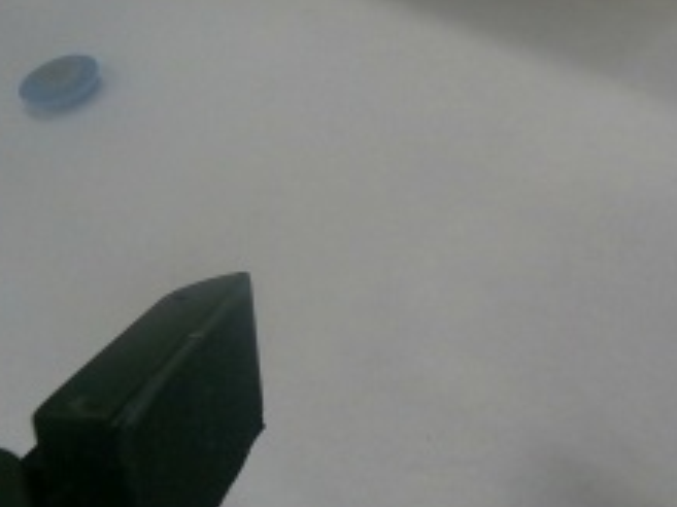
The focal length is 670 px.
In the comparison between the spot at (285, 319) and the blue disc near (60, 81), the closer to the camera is the spot at (285, 319).
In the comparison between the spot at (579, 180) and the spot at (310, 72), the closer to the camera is the spot at (579, 180).
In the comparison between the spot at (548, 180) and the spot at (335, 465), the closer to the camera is the spot at (335, 465).
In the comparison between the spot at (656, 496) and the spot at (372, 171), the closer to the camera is the spot at (656, 496).
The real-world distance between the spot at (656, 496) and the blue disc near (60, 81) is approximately 9.8 in.
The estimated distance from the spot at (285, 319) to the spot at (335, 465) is 1.8 in.
